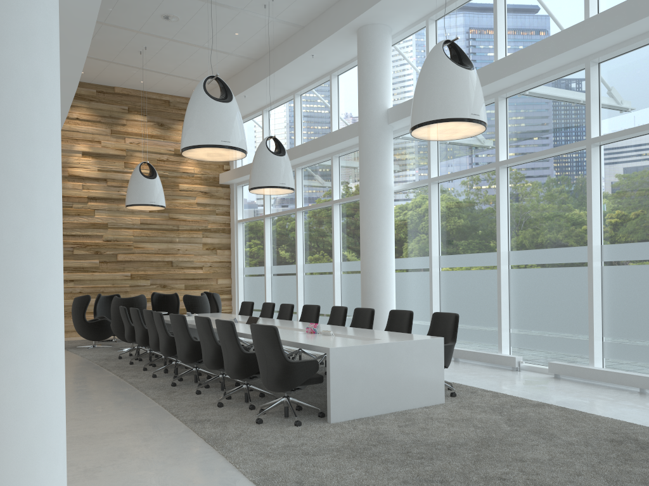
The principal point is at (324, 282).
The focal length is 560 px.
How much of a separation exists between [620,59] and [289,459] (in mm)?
6492

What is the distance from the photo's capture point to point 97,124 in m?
15.0

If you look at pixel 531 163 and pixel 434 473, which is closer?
pixel 434 473

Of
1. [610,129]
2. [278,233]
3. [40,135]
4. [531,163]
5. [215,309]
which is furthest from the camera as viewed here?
[278,233]

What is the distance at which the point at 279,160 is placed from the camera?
10352 mm

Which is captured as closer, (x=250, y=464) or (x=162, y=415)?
(x=250, y=464)

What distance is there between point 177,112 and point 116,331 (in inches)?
294

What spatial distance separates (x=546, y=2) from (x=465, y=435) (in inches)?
260

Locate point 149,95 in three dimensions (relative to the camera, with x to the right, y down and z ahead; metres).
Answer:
(-4.86, -5.19, 15.60)

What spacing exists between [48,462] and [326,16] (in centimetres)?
1035

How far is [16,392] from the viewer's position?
2.70 metres

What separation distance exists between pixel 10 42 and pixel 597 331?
7.19 metres

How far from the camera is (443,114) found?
6.09 m

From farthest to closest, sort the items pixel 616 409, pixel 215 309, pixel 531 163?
pixel 215 309 → pixel 531 163 → pixel 616 409

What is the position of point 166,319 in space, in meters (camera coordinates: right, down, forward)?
(-2.76, 0.66, 9.79)

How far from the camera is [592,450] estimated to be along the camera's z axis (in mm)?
4440

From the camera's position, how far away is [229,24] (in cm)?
1161

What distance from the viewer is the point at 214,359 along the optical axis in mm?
6788

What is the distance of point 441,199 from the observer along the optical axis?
10.1 meters

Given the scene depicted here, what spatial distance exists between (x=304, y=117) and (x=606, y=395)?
10023 mm

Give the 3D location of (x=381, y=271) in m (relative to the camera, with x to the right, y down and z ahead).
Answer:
(1.07, -0.20, 10.47)

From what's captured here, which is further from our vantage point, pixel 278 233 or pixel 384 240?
pixel 278 233

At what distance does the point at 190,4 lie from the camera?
1072 cm
